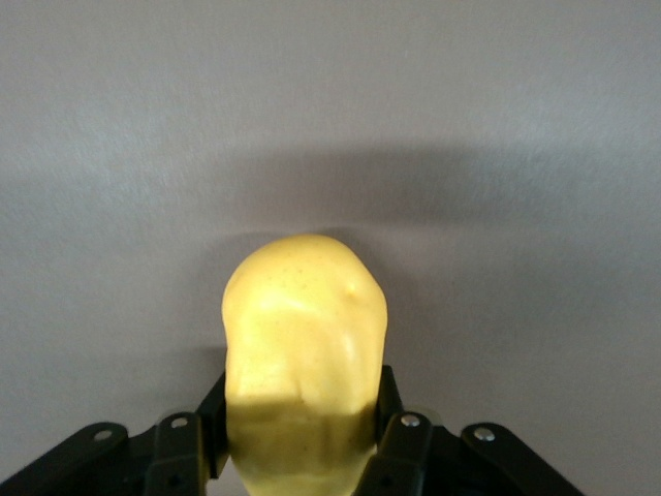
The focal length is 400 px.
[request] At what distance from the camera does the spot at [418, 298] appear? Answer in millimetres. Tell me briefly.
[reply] From where the picture was taken, the spot at [418, 298] is about 162 millimetres away.
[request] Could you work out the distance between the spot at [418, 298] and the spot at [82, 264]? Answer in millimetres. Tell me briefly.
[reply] The spot at [82, 264] lies at a distance from the spot at [418, 298] of about 133 millimetres.
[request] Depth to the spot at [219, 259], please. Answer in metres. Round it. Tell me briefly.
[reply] The depth of the spot at [219, 259] is 0.16 metres.
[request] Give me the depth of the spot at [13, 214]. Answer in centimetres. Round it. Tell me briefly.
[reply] The spot at [13, 214] has a depth from the camera of 15 centimetres.
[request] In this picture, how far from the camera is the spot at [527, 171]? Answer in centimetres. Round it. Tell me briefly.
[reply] The spot at [527, 171] lies at roughly 15 centimetres from the camera.
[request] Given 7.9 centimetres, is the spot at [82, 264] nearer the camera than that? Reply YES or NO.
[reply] NO
